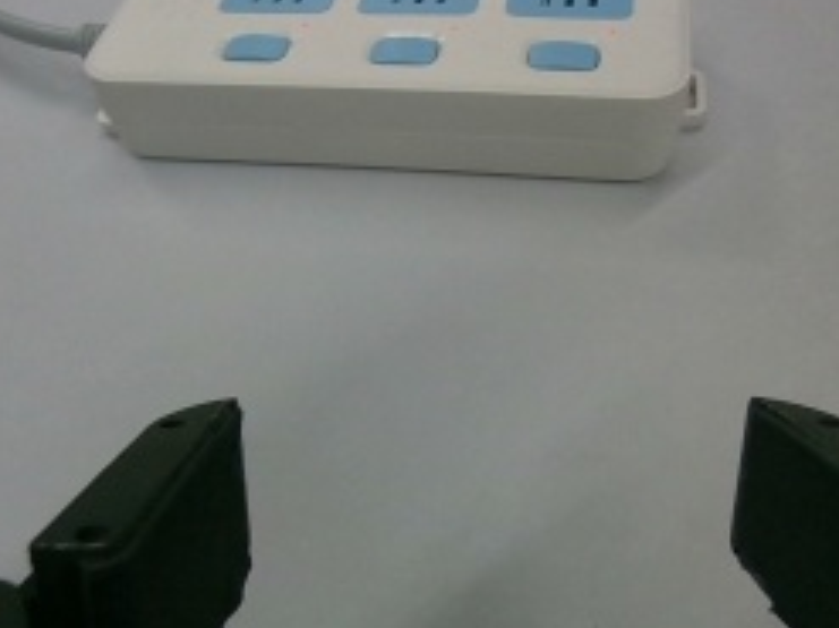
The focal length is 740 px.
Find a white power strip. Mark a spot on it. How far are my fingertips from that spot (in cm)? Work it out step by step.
Where the fingertips would meet: pixel (497, 443), depth ≈ 11.4 cm
White power strip: pixel (531, 79), depth ≈ 18.7 cm
Forward = object depth − fingertip depth = 18.7 − 11.4 = 7.3 cm
Right of the fingertips ≈ 1.5 cm
Down from the fingertips ≈ -8.8 cm
Straight-line distance = √(forward² + right² + down²) = √(7.3² + 1.5² + (-8.8)²) = 11.5 cm
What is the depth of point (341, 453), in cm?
17.0
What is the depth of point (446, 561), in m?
0.15
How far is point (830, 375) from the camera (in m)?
0.17
